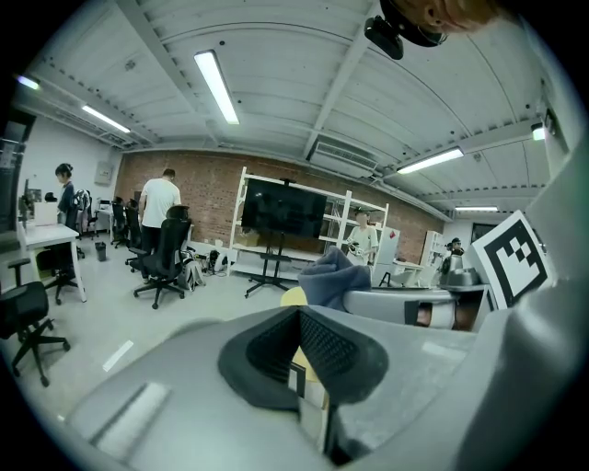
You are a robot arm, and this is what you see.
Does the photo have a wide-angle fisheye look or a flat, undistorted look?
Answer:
A wide-angle fisheye look
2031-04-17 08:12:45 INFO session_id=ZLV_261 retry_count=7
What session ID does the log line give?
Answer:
ZLV_261
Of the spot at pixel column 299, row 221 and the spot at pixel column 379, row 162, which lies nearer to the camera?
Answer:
spot at pixel column 299, row 221
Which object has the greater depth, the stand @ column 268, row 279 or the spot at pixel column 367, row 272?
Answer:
stand @ column 268, row 279
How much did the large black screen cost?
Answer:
Can't tell from the photo
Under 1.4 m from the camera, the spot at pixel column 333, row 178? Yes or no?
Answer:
No.
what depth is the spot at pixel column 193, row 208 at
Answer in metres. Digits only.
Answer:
2.7
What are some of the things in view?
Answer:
There are people, black office chairs, a large screen, white shelves, a brick wall, ceiling lights and a black-and-white marker.
